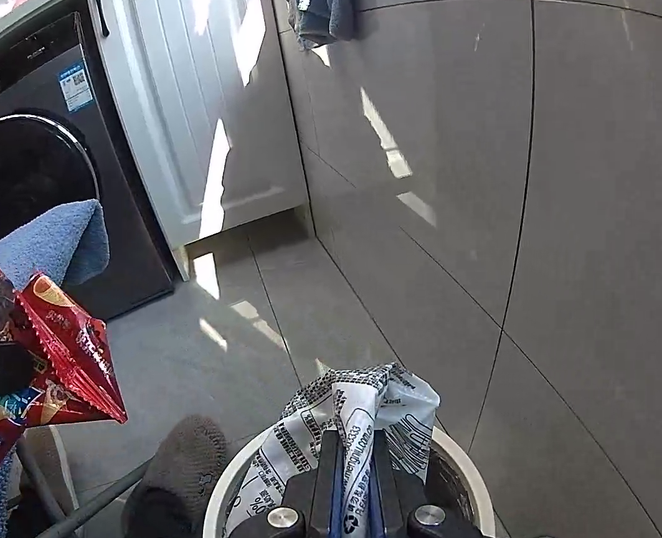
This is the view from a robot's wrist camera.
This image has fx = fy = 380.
At what distance from the camera does the spot at pixel <408, 464> appear? Report lengths in m.
=> ~0.113 m
At what distance from the camera does the spot at pixel <301, 250> appear? Report lengths in m.
=> ~1.103 m
At what distance from the camera does the spot at pixel <563, 241> appear? Report lengths in m.
=> ~0.240 m
At what distance from the camera does the spot at pixel <108, 276> appear? Report lengths in m.
=> ~0.920 m
At what distance from the camera does the spot at pixel <357, 410> appear? Report lengths in m.
=> ~0.106 m
At what distance from the camera does the spot at pixel <189, 117> appear? Report lengths in m.
=> ~0.838 m
Work out how far the spot at pixel <621, 200> is from the camera's viewpoint. Report lengths in m.
=> ~0.178 m
How far is the spot at pixel <108, 276> to the spot at pixel <563, 241>? Report lengths in m.
=> ~1.027 m
